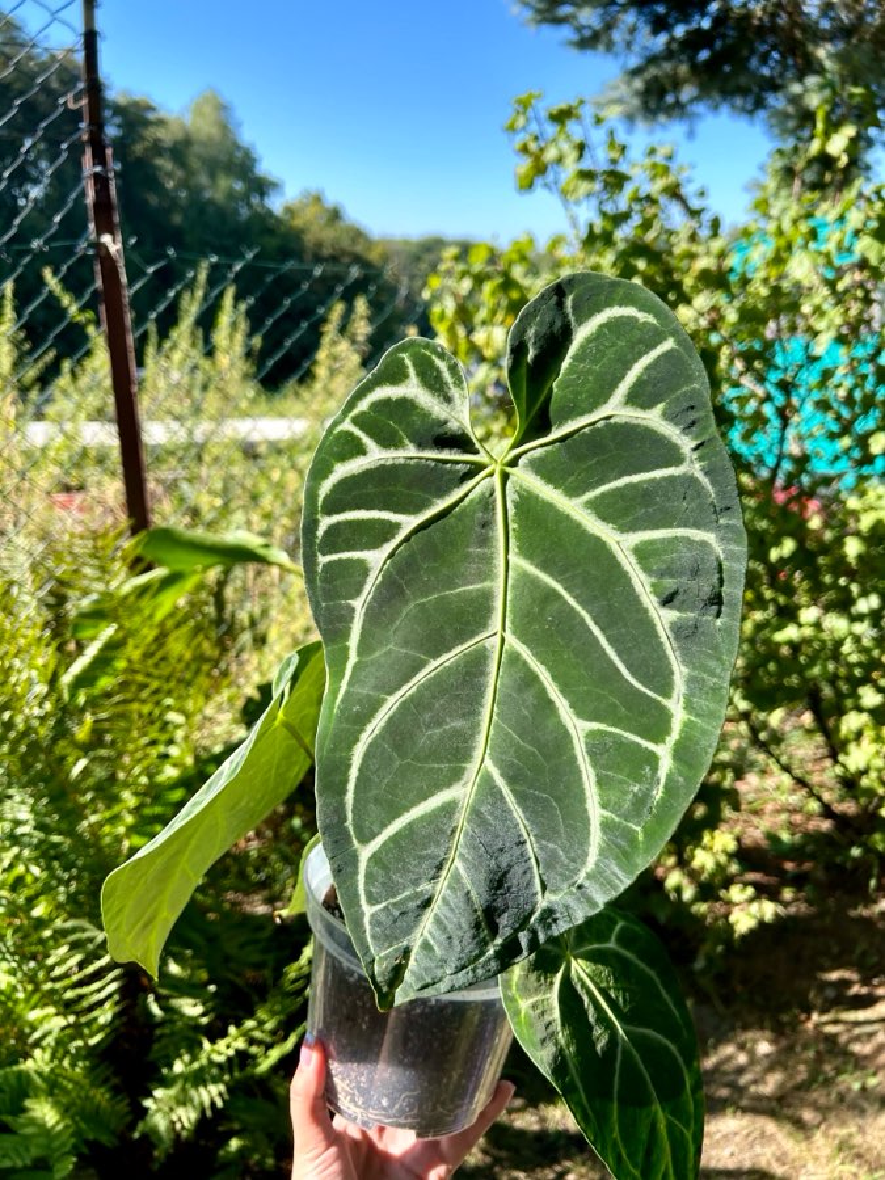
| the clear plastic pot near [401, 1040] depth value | 72.2 cm. |
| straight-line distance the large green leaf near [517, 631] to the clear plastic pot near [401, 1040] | 24.3 cm. |
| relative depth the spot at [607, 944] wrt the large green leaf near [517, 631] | 15.0 cm. |
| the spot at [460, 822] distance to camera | 57.5 cm. |
